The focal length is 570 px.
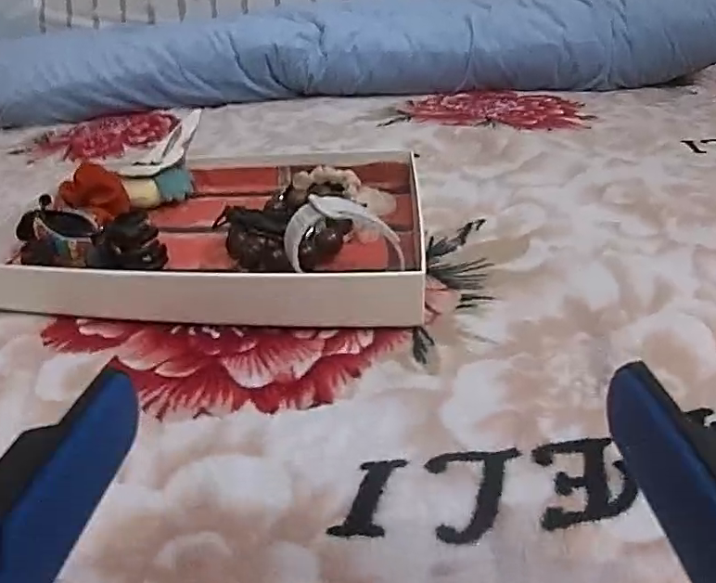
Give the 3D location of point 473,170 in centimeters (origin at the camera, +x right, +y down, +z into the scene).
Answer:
(11.2, -11.6, 53.9)

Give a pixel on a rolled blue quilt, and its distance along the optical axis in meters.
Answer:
(368, 45), 0.863 meters

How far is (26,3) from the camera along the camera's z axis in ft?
3.898

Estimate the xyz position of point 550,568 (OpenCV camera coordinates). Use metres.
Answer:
(0.065, 0.099, 0.175)

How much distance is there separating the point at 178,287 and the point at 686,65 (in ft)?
2.961

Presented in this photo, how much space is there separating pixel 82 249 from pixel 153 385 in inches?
6.93

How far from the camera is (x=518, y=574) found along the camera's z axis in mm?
175

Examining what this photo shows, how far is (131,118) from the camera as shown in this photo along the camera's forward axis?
88.2 cm

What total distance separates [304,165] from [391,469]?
1.166ft

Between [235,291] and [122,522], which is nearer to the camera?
[122,522]

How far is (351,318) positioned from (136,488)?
6.02 inches

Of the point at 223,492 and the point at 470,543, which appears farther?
the point at 223,492

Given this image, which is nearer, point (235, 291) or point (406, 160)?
point (235, 291)

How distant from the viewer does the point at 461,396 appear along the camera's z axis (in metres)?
0.269

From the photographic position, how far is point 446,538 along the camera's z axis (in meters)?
0.194

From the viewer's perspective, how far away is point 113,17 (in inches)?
48.33

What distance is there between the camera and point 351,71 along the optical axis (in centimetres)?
86.8

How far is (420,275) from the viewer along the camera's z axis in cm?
30.7
